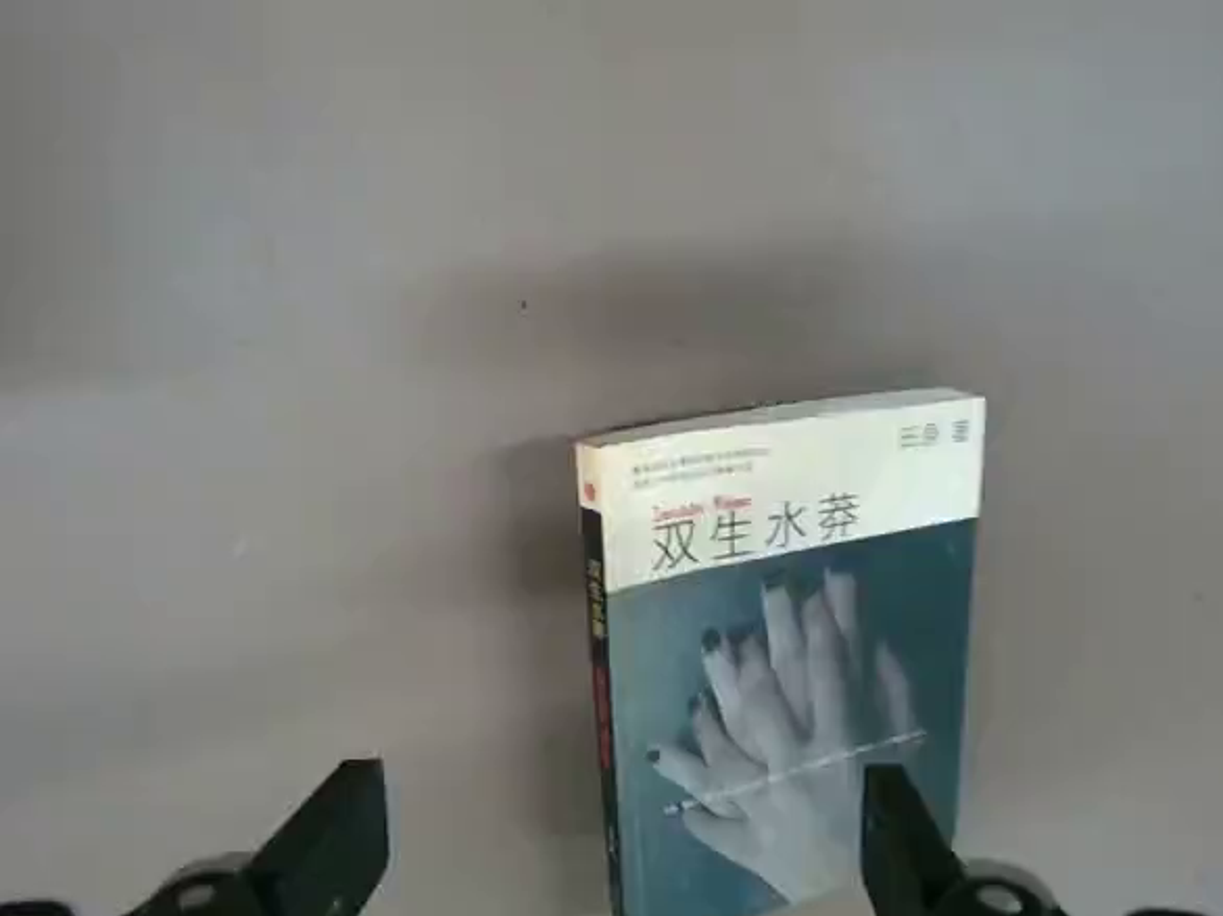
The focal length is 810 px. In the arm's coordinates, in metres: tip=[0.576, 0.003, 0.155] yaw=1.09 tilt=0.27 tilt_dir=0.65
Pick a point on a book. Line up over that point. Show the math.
Book: pixel (783, 691)
Spot straight below the gripper: (552, 547)
Error right in the picture: about 0.086 m
Error up in the picture: about -0.058 m
Picture right, in the arm's axes = (cos(yaw), sin(yaw)) = (cos(1.09), sin(1.09)) = (0.462, 0.887)
Picture up, in the arm's axes = (-sin(yaw), cos(yaw)) = (-0.887, 0.462)
Move = error right * picture right + error up * picture up = 0.086 * (0.462, 0.887) + (-0.058) * (-0.887, 0.462) = (0.091, 0.049) m
Goal = tip + move = (0.576, 0.003) + (0.091, 0.049) = (0.667, 0.052) m
Distance to move = sqrt(0.091^2 + 0.049^2) = 0.103 m
Already lined up (within 0.02 m)? 0.103 >= 0.02, so no
